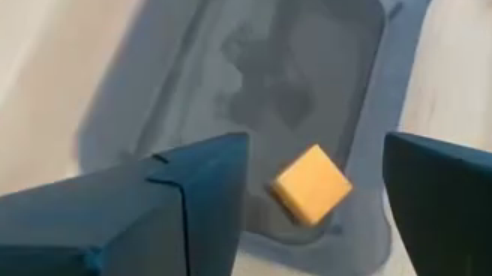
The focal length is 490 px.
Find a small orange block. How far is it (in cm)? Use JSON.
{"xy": [311, 186], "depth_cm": 25.7}
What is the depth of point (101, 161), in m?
0.275
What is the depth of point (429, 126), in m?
0.312
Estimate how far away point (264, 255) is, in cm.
26.8
